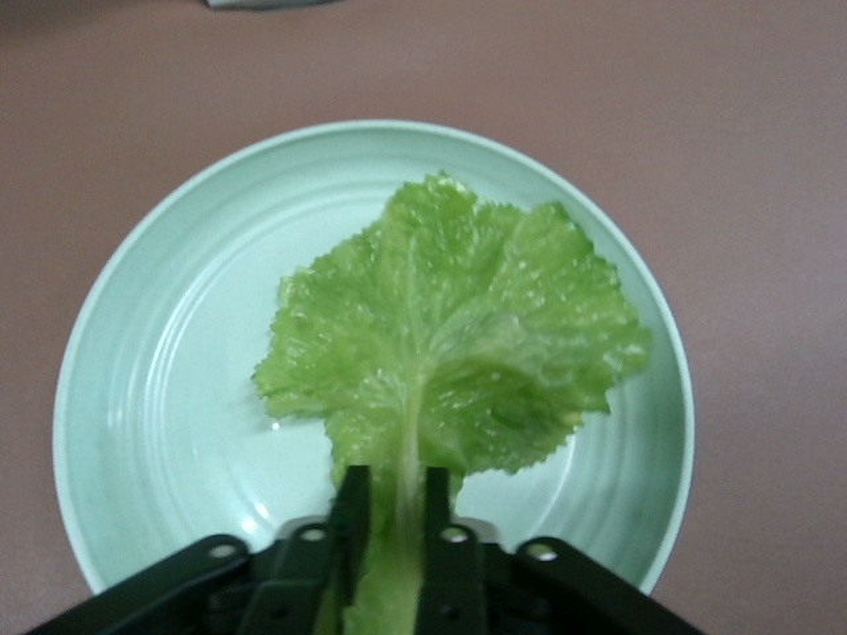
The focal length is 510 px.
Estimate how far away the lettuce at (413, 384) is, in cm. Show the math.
True size: about 10.4 cm
Edges: (291, 275), (512, 473)
Size in the image = sqrt((512 - 291)^2 + (473 - 275)^2) = 297 px
Distance from the camera = focal length * true size / size in the image = 510 * 10.4 / 297 = 17.9 cm
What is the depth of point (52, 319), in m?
0.18
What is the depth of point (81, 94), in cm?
22.4
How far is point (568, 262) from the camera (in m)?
0.19
